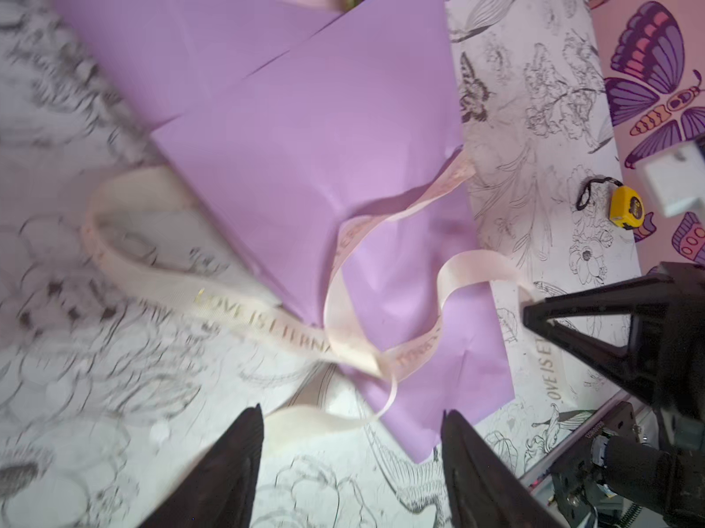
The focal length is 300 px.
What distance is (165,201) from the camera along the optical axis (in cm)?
19.5

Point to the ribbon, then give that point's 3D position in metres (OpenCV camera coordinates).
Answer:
[238, 315], at (-0.081, 0.034, 0.211)

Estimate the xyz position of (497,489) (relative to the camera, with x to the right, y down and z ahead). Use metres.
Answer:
(0.030, 0.044, 0.062)

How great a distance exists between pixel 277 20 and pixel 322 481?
0.306m

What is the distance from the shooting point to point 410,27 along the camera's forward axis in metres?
0.240

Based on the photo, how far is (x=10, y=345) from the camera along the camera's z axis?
15.8 centimetres

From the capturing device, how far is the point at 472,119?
34.6 cm

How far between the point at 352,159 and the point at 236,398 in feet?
0.579

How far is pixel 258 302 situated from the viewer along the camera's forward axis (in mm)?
218

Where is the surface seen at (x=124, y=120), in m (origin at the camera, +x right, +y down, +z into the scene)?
(-0.146, -0.086, 0.188)

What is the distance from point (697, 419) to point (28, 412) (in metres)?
0.345

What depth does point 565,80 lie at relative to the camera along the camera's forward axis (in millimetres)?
456

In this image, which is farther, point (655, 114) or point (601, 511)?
point (655, 114)

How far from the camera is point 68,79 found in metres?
0.176

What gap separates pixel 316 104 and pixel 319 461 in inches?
9.61

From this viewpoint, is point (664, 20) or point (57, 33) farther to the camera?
point (664, 20)

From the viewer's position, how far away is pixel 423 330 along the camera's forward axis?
0.785 ft

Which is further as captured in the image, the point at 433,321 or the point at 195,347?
the point at 433,321
